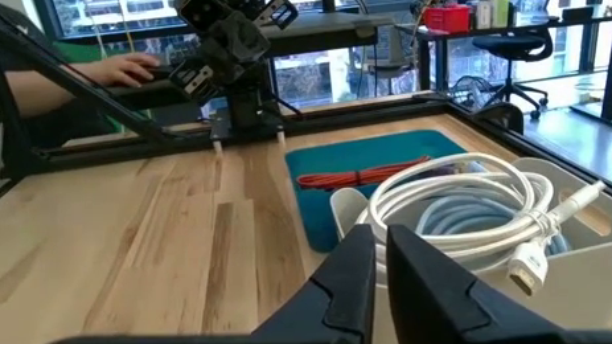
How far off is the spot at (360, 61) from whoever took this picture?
approx. 3346 mm
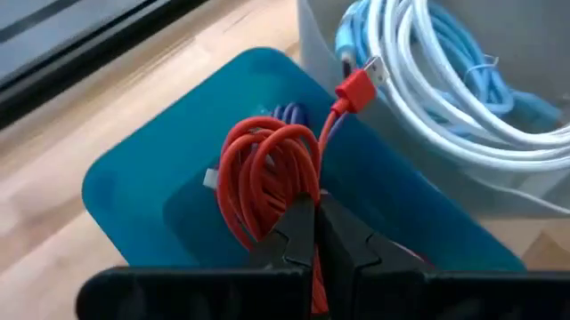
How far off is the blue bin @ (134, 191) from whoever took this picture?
approx. 157 mm
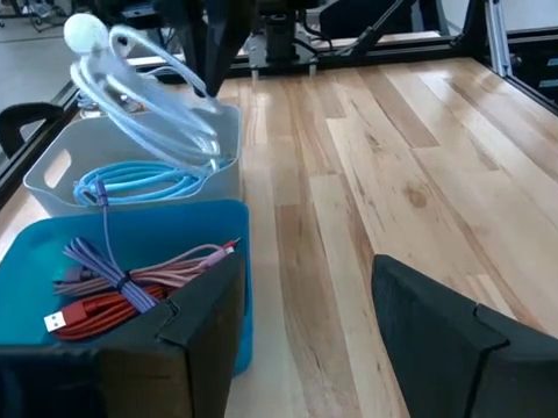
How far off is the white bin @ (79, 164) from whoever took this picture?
approx. 437 mm
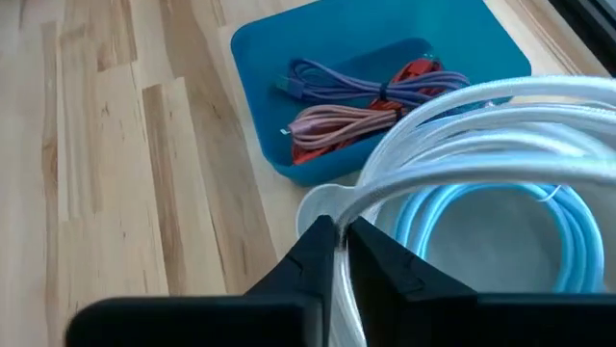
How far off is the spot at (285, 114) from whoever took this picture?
approx. 274 mm
